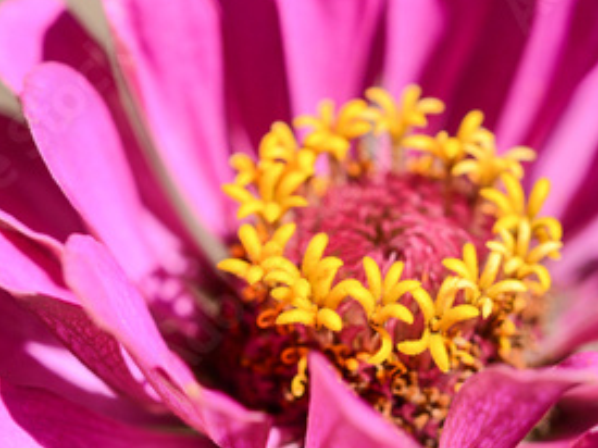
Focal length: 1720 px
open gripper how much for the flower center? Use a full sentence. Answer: The real width of the flower center is roughly 0.022 metres.
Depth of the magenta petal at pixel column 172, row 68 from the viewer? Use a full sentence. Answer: The range from the camera to the magenta petal at pixel column 172, row 68 is 0.115 metres.
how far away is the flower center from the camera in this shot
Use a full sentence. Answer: Along the camera's viewing axis, the flower center is 0.108 metres out.
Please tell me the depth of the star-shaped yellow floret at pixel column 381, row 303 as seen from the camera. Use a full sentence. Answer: The distance from the camera to the star-shaped yellow floret at pixel column 381, row 303 comes out to 0.105 metres.
